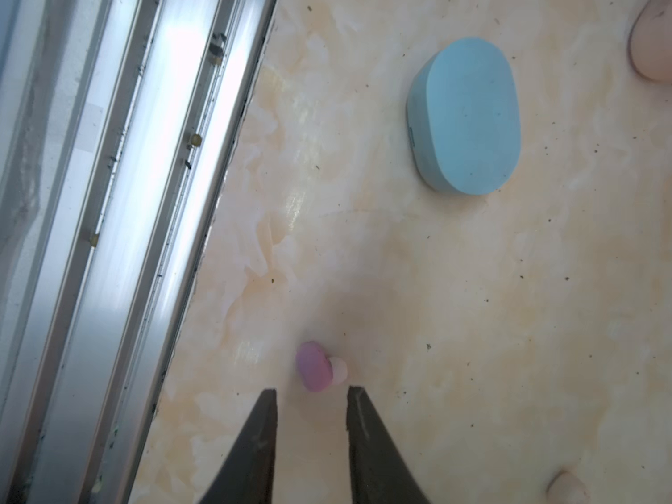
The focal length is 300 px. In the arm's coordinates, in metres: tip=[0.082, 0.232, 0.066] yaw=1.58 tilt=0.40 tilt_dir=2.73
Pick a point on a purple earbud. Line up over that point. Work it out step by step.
Purple earbud: pixel (314, 367)
Spot straight below the gripper: (292, 334)
Error right in the image ≈ 0.009 m
Error up in the image ≈ -0.010 m
Image right, in the arm's axes = (cos(yaw), sin(yaw)) = (cos(1.58), sin(1.58)) = (-0.009, 1.000)
Image up, in the arm's axes = (-sin(yaw), cos(yaw)) = (-1.000, -0.009)
Move = error right * image right + error up * image up = 0.009 * (-0.009, 1.000) + (-0.010) * (-1.000, -0.009) = (0.010, 0.009) m
Goal = tip + move = (0.082, 0.232) + (0.010, 0.009) = (0.092, 0.241) m
Distance to move = sqrt(0.010^2 + 0.009^2) = 0.013 m
Lined up to begin with (within 0.02 m)? 0.013 < 0.02, so yes
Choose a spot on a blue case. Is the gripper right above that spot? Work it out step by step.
Blue case: pixel (464, 114)
Spot straight below the gripper: (292, 334)
Error right in the image ≈ 0.067 m
Error up in the image ≈ 0.093 m
Image right, in the arm's axes = (cos(yaw), sin(yaw)) = (cos(1.58), sin(1.58)) = (-0.009, 1.000)
Image up, in the arm's axes = (-sin(yaw), cos(yaw)) = (-1.000, -0.009)
Move = error right * image right + error up * image up = 0.067 * (-0.009, 1.000) + 0.093 * (-1.000, -0.009) = (-0.094, 0.066) m
Goal = tip + move = (0.082, 0.232) + (-0.094, 0.066) = (-0.012, 0.298) m
Distance to move = sqrt((-0.094)^2 + 0.066^2) = 0.115 m
Lined up (within 0.02 m)? 0.115 >= 0.02, so no
